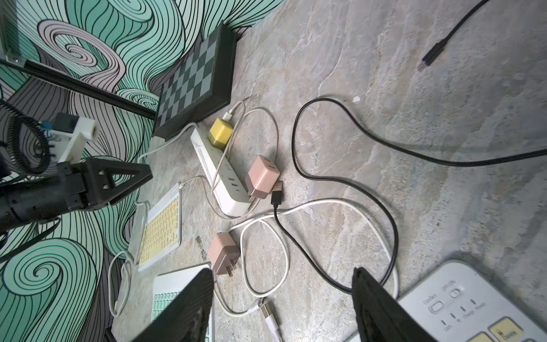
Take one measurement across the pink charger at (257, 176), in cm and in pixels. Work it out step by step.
Physical span ≈ 4.2 cm
Edges: (248, 171), (273, 186)
Span in the image = √((273 − 248)² + (186 − 171)²) = 29 px
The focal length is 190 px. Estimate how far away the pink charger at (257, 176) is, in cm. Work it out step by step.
Distance from the camera = focal length × physical span / span in the image = 190 × 4.2 / 29 = 27.5 cm
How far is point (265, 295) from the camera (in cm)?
24.8
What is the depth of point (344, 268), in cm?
19.5
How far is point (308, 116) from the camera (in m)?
0.262
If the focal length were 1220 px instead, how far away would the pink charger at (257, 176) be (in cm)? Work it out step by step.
Distance from the camera = focal length × physical span / span in the image = 1220 × 4.2 / 29 = 176.7 cm
